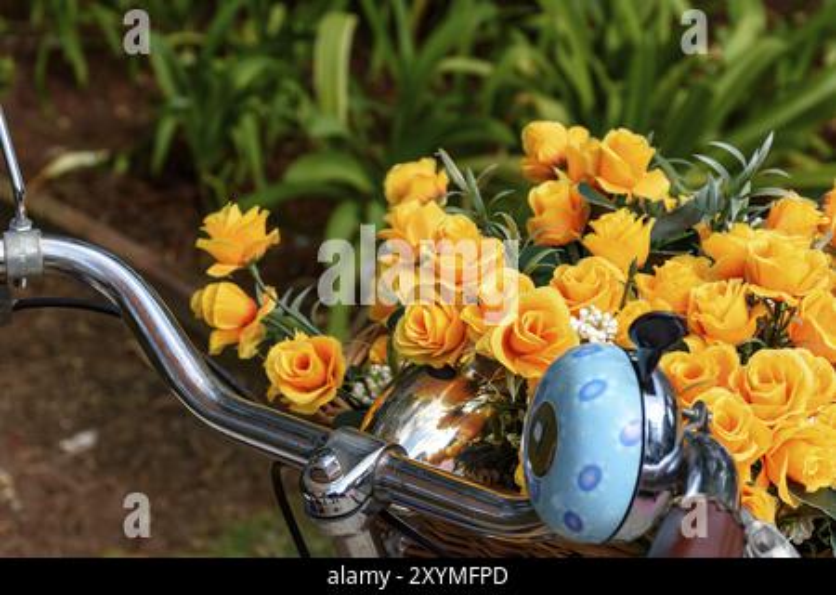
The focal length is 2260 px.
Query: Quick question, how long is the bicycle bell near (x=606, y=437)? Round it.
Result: roughly 0.08 metres
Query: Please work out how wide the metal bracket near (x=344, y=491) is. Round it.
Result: roughly 0.03 metres
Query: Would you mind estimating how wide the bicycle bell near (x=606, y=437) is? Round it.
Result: roughly 0.06 metres
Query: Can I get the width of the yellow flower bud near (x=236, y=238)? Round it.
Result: roughly 0.03 metres
